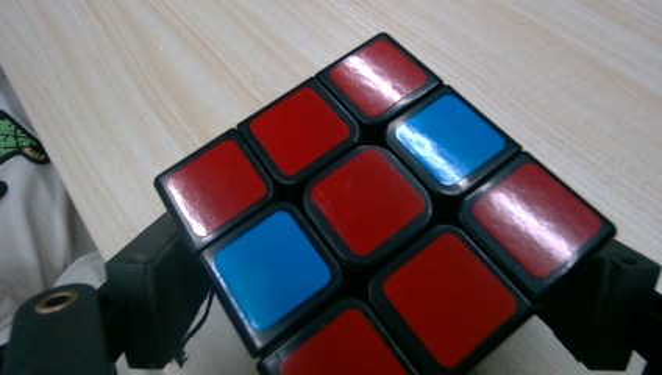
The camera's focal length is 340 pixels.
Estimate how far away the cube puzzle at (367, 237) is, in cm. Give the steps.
Real size ≈ 5.6 cm
Edges: (232, 324), (515, 142)
Size in the image = √((515 − 232)² + (324 − 142)²) = 336 px
Distance from the camera = focal length × real size ÷ size in the image = 340 × 5.6 ÷ 336 = 5.7 cm
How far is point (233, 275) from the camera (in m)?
0.054
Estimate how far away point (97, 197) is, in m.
0.128
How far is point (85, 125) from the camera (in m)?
0.143
